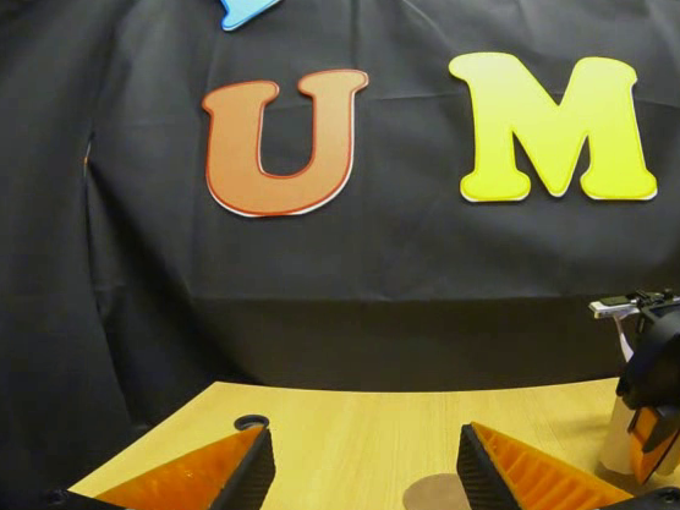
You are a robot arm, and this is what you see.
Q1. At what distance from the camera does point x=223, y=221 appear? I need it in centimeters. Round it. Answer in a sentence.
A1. The picture puts point x=223, y=221 at a depth of 64 cm.

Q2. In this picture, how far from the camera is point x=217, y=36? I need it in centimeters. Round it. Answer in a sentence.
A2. Point x=217, y=36 sits 68 cm from the camera.

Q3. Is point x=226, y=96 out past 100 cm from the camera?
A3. no

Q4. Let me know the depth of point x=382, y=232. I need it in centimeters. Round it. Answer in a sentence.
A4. In camera coordinates, point x=382, y=232 has a depth of 60 cm.

